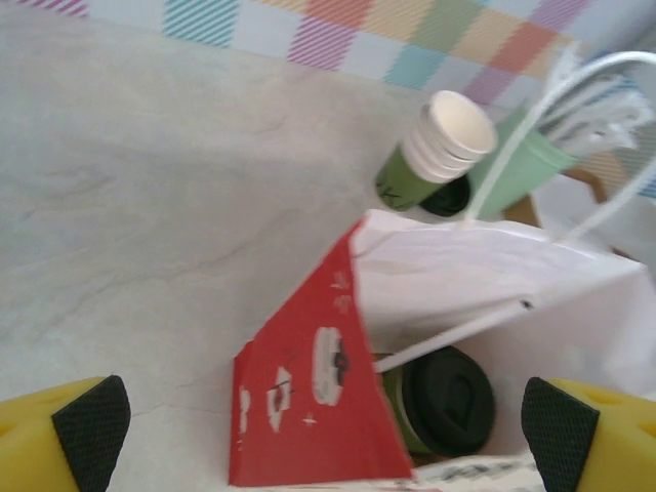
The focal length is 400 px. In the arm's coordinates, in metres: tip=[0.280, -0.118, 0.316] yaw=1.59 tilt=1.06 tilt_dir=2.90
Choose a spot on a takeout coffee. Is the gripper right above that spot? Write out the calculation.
Takeout coffee: at (448, 401)
Spot straight below the gripper: (174, 465)
Error right in the image ≈ 0.184 m
Error up in the image ≈ 0.040 m
Image right, in the arm's axes = (cos(yaw), sin(yaw)) = (cos(1.59), sin(1.59)) = (-0.019, 1.000)
Image up, in the arm's axes = (-sin(yaw), cos(yaw)) = (-1.000, -0.019)
Move = error right × image right + error up × image up = 0.184 × (-0.019, 1.000) + 0.040 × (-1.000, -0.019) = (-0.043, 0.183) m
New position = tip + move = (0.280, -0.118) + (-0.043, 0.183) = (0.237, 0.065) m
Length of the move = √((-0.043)² + 0.183²) = 0.188 m
Lined up (within 0.02 m)? 0.188 ≥ 0.02, so no
